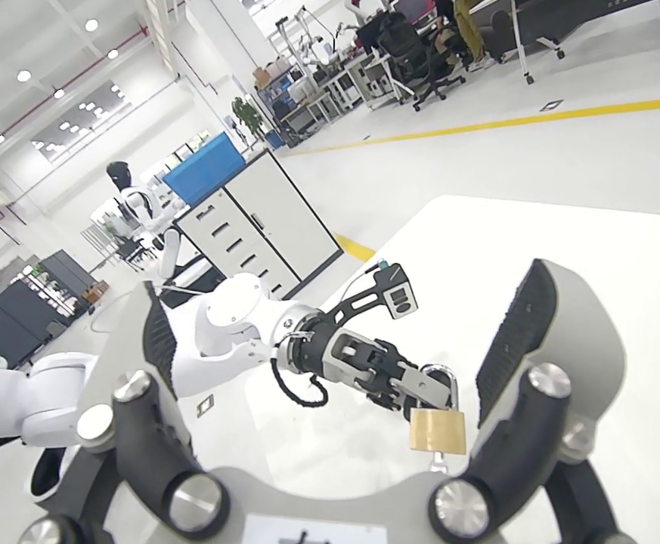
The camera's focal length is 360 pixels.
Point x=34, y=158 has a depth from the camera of 556 cm.
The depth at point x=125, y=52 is 582 cm.
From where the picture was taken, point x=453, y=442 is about 29 cm away.
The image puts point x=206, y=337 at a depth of 42 cm.
